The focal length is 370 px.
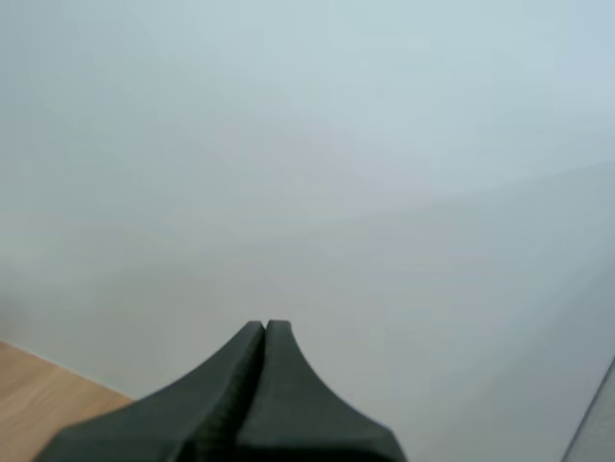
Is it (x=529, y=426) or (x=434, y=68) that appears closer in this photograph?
(x=434, y=68)

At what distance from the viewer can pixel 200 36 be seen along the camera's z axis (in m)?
0.448

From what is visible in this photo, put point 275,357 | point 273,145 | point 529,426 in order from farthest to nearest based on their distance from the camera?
point 529,426 → point 273,145 → point 275,357

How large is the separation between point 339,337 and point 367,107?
0.964 ft

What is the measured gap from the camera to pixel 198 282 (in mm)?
476

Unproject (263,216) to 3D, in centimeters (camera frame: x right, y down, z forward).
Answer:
(-5.8, -2.4, 46.7)

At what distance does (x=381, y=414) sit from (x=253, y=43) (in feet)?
1.648

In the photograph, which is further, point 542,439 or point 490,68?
point 542,439

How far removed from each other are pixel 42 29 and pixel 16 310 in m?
0.354

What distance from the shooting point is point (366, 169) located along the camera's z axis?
46.5 centimetres

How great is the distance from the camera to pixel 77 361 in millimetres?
486

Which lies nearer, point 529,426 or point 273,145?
point 273,145

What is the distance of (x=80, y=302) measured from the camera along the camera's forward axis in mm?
479

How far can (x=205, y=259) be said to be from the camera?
47.3 centimetres

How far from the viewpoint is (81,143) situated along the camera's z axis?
45.9cm

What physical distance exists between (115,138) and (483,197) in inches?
18.42

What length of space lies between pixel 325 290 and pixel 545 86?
37.6 centimetres

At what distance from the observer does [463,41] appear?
1.500ft

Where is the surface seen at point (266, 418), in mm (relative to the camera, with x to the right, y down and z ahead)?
(-7, 29, 58)

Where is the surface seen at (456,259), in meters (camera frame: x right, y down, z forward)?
(0.188, 0.031, 0.476)

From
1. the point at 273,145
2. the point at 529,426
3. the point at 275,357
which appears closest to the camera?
the point at 275,357

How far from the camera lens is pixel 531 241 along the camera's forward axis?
0.477m

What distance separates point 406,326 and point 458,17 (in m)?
0.392
